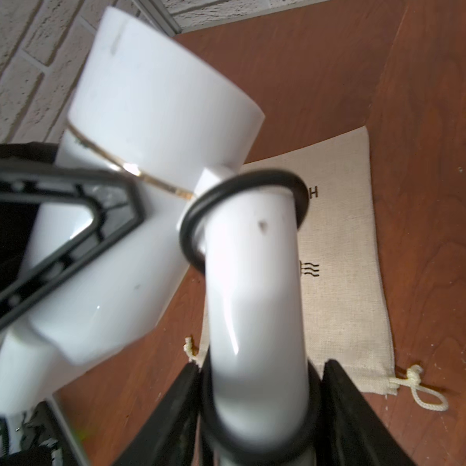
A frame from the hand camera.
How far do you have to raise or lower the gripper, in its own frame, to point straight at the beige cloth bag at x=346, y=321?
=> 9.6 cm down
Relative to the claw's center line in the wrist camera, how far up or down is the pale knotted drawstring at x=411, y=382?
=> 10.9 cm down
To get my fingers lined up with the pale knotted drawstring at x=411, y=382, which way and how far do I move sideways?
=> 11.8 cm to the right
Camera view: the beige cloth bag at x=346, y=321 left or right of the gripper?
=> right
